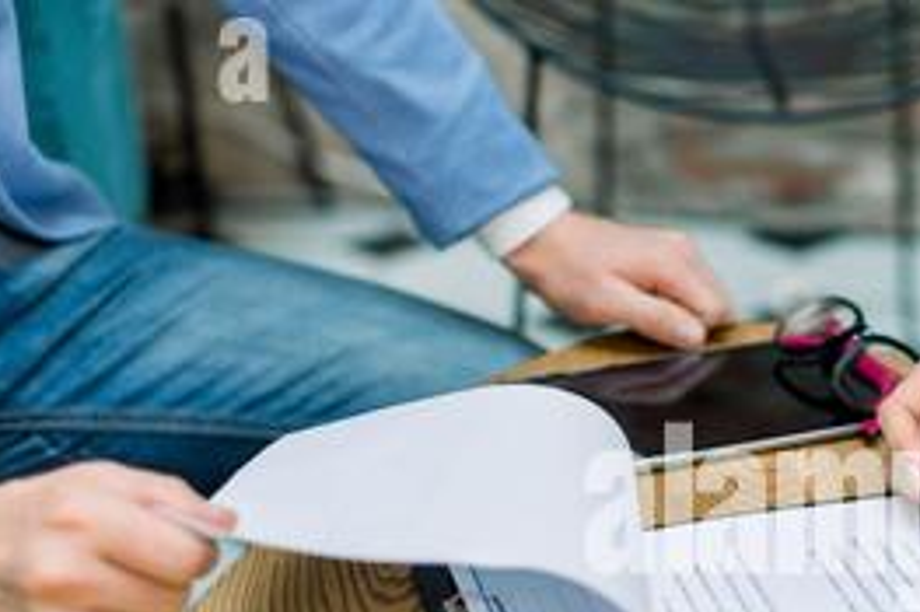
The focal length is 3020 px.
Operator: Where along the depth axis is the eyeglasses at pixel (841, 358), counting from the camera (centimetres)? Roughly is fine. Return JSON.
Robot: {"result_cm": 160}
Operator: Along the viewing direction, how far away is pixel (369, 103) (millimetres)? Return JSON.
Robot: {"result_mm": 1760}
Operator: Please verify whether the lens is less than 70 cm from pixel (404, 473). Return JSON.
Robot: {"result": false}
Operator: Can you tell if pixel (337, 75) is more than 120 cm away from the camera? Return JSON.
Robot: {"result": true}
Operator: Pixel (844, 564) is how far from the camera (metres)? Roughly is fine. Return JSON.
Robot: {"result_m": 1.39}
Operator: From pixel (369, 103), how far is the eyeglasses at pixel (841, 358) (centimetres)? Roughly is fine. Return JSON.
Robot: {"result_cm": 35}
